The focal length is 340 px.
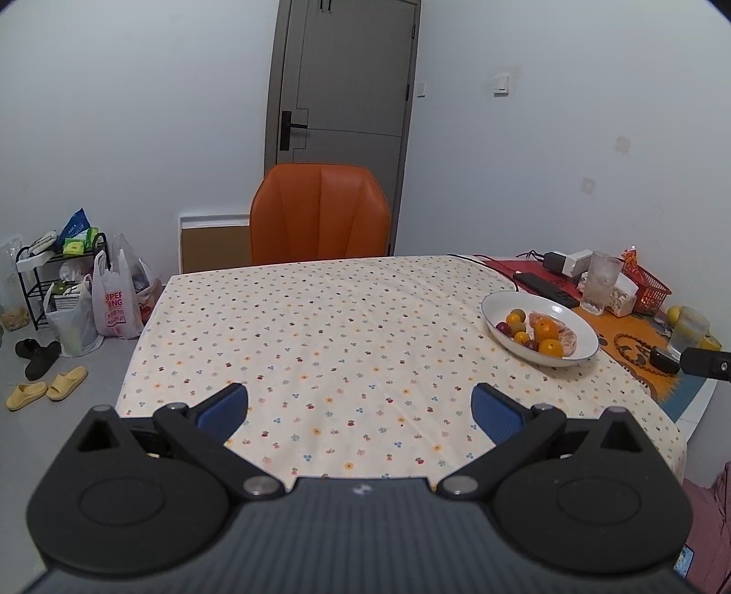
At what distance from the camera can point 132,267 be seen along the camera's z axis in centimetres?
150.1

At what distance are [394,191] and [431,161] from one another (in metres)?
0.408

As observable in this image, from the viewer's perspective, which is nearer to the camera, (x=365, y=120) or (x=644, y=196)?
(x=644, y=196)

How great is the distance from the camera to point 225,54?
4.480 ft

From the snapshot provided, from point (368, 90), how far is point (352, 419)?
6.526ft

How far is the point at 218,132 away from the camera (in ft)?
5.186

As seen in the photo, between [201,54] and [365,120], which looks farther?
[365,120]

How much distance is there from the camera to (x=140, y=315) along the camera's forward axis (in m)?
1.533

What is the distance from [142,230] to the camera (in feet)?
5.406

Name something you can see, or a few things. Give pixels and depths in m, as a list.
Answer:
- orange chair (319,214): 1.158 m
- white bowl (497,304): 0.535 m

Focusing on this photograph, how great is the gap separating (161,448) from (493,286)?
688mm

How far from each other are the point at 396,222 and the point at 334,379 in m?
1.964

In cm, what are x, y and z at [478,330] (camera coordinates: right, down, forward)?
(18.0, 3.8, 50.3)

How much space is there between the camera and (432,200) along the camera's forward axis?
1.808 metres

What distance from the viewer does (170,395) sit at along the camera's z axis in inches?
12.73

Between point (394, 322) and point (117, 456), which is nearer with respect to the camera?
point (117, 456)

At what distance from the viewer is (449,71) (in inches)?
57.31

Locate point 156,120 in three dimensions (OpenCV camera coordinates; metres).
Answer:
(-1.117, -1.007, 1.402)
